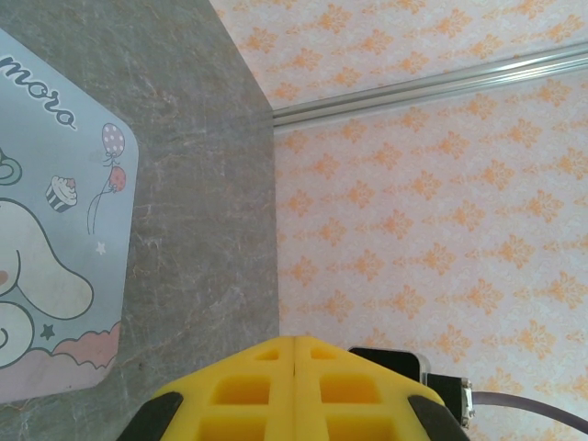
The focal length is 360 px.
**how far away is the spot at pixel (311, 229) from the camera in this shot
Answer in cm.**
72.3

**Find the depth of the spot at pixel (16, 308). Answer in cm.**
12.5

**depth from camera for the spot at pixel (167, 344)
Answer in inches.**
12.7

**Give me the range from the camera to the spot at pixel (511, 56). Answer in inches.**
26.3

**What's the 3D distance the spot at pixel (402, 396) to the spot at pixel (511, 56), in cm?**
79.9

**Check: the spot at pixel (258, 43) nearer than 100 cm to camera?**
Yes

